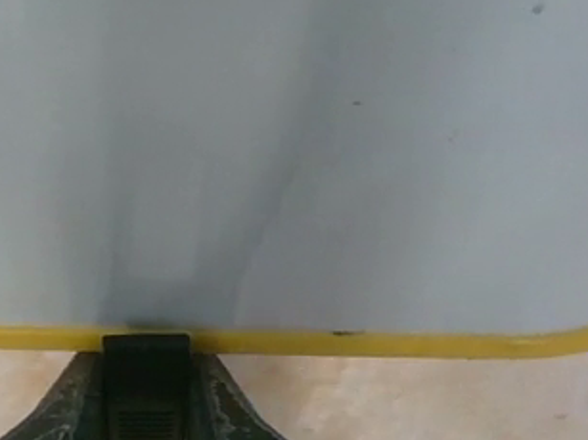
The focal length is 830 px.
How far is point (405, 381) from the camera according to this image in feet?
0.542

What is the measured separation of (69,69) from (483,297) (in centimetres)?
8.6

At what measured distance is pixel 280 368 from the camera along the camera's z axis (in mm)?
162

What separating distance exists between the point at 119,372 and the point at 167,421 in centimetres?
1.3

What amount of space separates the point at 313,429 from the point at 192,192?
0.184 feet

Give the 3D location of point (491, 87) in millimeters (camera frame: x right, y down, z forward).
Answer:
(30, -20, 134)

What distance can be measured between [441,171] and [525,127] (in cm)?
1.5

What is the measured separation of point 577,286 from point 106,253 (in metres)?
0.087

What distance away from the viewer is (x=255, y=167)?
0.138 meters

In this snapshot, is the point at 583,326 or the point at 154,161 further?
the point at 583,326

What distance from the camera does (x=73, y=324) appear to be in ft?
0.506

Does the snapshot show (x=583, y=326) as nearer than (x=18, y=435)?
No

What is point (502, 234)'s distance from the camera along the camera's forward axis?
0.152m

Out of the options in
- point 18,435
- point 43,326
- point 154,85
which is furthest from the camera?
point 43,326

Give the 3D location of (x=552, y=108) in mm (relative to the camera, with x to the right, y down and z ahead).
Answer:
(40, -17, 138)

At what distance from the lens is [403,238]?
150 mm

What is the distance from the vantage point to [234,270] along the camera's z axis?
15.0 centimetres

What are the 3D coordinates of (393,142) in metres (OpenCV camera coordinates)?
(0.015, -0.012, 0.138)

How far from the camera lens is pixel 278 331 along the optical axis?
0.158m

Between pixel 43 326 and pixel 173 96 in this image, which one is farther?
pixel 43 326

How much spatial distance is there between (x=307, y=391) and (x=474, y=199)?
49 millimetres

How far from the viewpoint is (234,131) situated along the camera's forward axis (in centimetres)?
13.4

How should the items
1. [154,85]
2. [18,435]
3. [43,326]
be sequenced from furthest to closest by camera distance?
[43,326] → [154,85] → [18,435]
